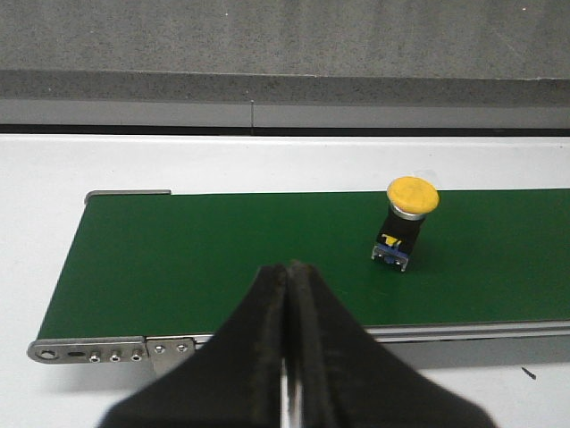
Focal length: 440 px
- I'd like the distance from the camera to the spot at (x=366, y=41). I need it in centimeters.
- Approximately 62.1 centimeters.
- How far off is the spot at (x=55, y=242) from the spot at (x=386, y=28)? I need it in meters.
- Looks like 0.538 meters.
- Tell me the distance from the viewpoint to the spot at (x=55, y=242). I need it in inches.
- Looks like 18.1 inches.
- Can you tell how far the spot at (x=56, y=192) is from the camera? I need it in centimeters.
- That's 51.1 centimeters.
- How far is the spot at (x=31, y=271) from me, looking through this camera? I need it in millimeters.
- Roughly 434 millimeters.
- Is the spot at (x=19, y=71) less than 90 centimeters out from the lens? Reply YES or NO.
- YES.
